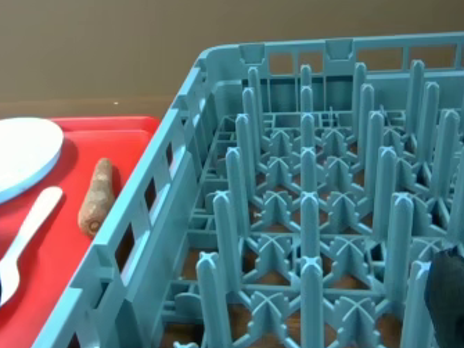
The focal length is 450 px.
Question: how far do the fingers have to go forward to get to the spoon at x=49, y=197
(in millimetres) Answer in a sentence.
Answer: The axial distance from the jaws to the spoon at x=49, y=197 is 290 millimetres.

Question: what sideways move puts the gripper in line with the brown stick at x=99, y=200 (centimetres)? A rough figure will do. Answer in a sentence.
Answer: To line the gripper up with the brown stick at x=99, y=200, it needs to move 10 centimetres to the left.

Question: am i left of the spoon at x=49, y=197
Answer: No.

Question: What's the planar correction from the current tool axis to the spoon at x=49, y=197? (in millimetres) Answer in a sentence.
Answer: The in-plane displacement from the gripper axis to the spoon at x=49, y=197 amounts to 163 millimetres to the left and 192 millimetres down.

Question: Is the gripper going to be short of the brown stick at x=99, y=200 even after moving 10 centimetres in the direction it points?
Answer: Yes.

